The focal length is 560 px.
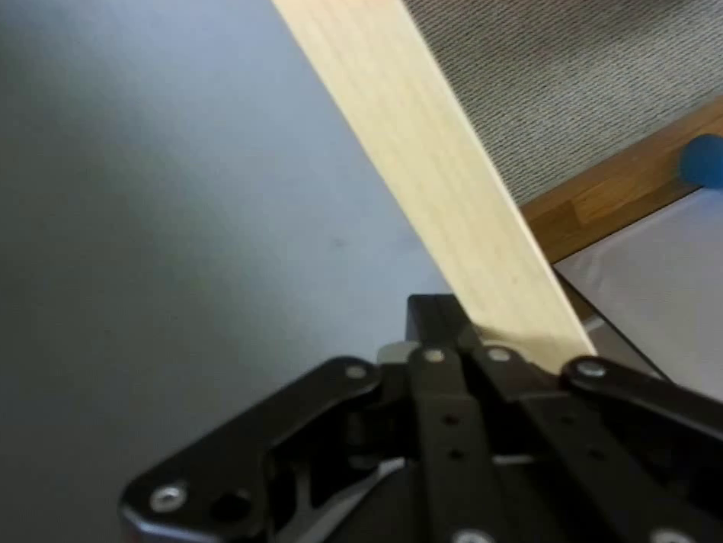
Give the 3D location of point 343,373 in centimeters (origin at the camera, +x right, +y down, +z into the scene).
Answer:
(-0.4, 2.1, 11.8)

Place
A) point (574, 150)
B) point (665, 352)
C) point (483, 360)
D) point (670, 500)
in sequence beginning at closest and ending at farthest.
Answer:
point (670, 500)
point (483, 360)
point (665, 352)
point (574, 150)

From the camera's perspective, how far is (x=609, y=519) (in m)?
0.075

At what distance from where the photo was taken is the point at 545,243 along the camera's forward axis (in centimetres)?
93.2

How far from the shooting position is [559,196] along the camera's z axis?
901mm

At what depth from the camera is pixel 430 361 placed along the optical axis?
12.6cm

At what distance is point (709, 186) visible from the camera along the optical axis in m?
0.865

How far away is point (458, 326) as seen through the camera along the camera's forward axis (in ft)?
0.480

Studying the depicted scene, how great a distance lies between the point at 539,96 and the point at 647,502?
2.797 ft

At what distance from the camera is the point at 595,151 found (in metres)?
0.883

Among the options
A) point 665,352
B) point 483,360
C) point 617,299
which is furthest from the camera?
point 617,299

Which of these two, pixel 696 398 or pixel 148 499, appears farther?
pixel 696 398

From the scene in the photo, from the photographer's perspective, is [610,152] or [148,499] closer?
[148,499]

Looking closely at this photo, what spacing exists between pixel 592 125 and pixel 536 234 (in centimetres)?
18.2

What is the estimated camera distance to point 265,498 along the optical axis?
87 millimetres

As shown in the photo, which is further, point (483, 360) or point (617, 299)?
point (617, 299)

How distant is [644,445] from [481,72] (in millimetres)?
794

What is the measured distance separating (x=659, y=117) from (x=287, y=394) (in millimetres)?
924

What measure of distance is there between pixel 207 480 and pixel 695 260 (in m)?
0.846

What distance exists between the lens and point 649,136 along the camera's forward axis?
34.57 inches

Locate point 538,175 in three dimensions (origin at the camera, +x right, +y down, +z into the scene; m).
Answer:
(0.274, -0.149, 0.890)

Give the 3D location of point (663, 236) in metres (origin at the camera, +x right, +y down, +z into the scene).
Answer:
(0.445, -0.051, 0.859)

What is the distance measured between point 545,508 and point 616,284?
31.95 inches
